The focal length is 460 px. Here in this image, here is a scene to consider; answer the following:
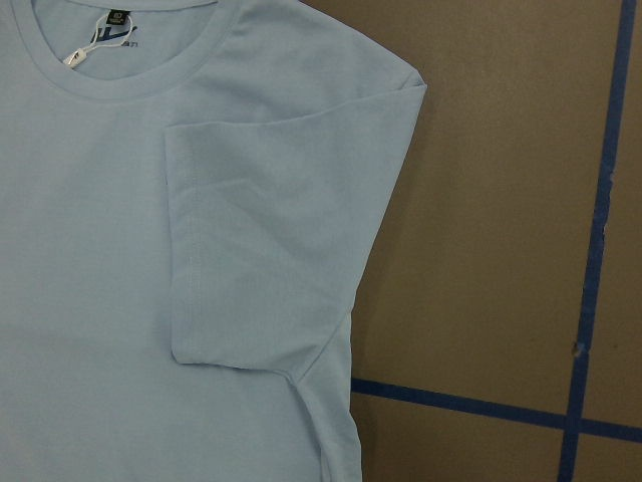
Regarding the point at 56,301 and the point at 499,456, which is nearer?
the point at 499,456

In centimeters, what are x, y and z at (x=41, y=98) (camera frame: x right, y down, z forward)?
(-22.1, -11.0, 36.3)

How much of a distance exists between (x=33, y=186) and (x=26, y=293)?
82 millimetres

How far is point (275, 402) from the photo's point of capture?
33.0 cm

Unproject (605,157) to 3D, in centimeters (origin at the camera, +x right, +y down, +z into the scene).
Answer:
(20.0, -5.8, 32.6)

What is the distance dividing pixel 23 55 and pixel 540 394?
18.30 inches

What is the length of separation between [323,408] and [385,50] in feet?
0.860

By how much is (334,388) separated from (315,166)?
0.520 feet

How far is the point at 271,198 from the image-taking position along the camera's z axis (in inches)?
13.52

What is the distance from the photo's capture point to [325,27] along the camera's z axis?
1.148ft

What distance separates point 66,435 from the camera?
339 millimetres

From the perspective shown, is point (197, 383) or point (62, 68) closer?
point (197, 383)

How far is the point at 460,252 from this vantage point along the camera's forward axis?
329 mm

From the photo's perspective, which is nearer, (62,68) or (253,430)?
(253,430)

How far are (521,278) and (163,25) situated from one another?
32.9 cm

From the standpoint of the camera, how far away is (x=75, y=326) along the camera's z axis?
344 mm

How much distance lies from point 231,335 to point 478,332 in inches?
6.88

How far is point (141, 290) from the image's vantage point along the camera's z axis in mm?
343

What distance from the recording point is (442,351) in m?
0.325

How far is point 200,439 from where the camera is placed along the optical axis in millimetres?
331

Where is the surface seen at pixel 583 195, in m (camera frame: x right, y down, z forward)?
(0.184, -0.031, 0.326)
